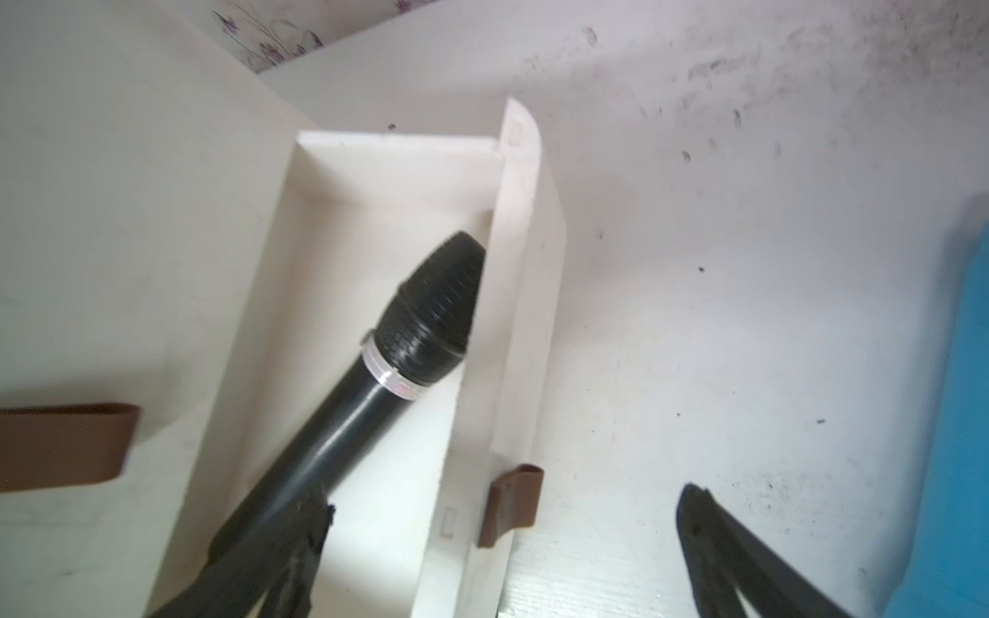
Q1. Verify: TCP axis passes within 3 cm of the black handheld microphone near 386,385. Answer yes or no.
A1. No.

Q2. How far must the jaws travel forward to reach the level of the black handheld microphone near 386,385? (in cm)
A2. About 6.6 cm.

